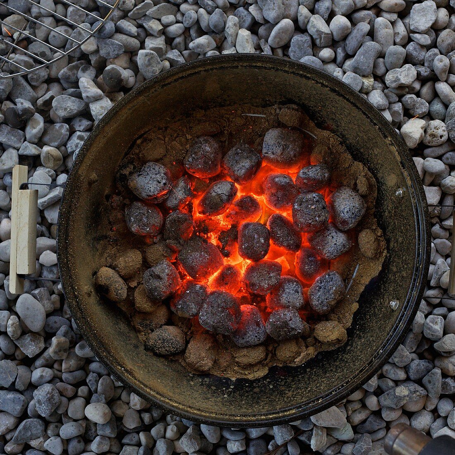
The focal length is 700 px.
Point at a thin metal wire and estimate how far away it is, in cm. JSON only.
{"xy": [40, 185], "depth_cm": 97.9}
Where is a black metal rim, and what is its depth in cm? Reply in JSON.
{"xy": [406, 308], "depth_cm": 82.5}
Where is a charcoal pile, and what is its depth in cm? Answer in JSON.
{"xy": [242, 245], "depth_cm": 92.4}
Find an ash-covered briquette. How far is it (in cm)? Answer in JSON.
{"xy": [326, 292], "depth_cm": 89.9}
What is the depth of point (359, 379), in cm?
82.3
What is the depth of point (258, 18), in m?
0.99
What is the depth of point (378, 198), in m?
0.90
